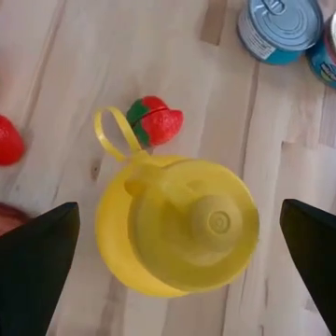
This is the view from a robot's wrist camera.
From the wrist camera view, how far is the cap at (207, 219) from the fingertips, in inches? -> ~0.8 inches
